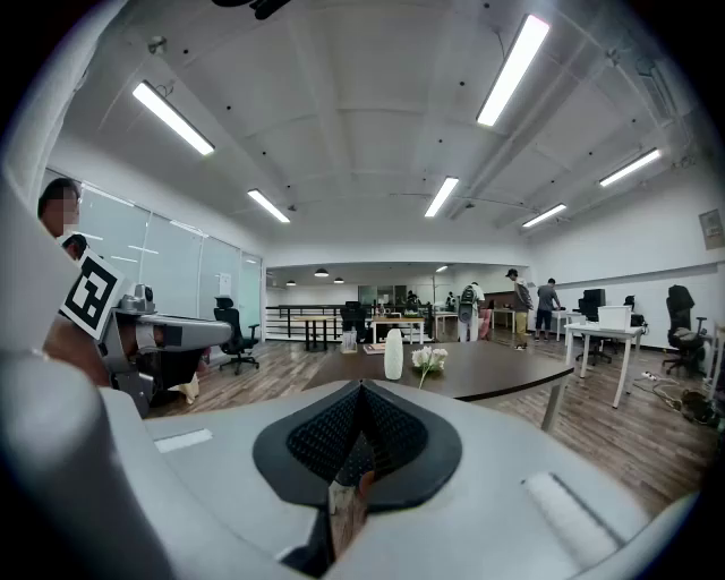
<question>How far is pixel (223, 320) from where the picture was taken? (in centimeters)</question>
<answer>211.1 centimeters.</answer>
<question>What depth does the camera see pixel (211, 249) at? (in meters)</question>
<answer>2.624 meters.</answer>
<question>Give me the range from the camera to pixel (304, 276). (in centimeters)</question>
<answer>580.6 centimeters.</answer>
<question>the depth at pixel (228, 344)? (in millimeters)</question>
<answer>2112 millimeters.</answer>
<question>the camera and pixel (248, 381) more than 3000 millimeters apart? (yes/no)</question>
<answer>No.</answer>
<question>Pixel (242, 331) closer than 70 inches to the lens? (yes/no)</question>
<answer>No.</answer>
